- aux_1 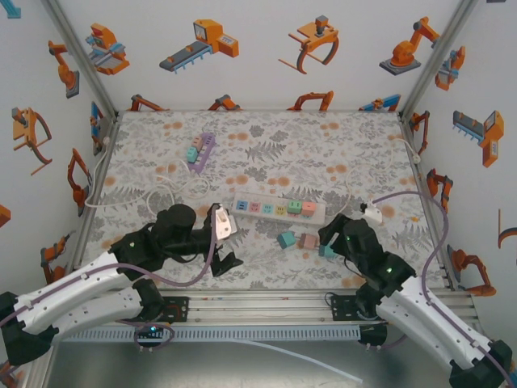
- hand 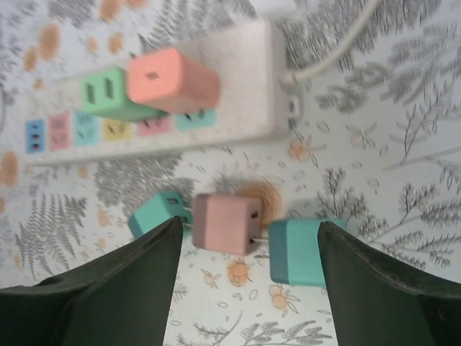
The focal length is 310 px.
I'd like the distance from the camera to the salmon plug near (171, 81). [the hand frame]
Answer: 0.178m
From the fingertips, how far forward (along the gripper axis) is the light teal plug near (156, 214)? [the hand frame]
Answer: 0.061m
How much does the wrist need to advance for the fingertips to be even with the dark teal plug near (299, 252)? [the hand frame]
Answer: 0.010m
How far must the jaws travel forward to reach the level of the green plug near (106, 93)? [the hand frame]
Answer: 0.091m
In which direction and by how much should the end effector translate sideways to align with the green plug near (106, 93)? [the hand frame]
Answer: left 0.093m
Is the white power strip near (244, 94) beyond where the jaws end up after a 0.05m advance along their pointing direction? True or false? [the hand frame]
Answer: true
